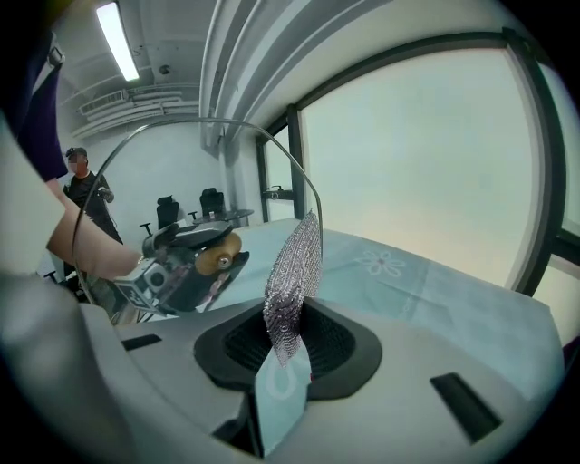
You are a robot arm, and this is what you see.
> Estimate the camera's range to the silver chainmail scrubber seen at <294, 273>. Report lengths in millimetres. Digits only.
85
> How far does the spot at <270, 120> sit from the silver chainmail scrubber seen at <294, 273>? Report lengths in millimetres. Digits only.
1825
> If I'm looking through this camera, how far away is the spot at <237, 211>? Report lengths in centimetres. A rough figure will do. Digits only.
188
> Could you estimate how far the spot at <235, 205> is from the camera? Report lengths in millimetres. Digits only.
2613
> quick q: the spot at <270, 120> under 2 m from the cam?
Yes
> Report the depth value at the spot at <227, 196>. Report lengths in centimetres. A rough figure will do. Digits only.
247
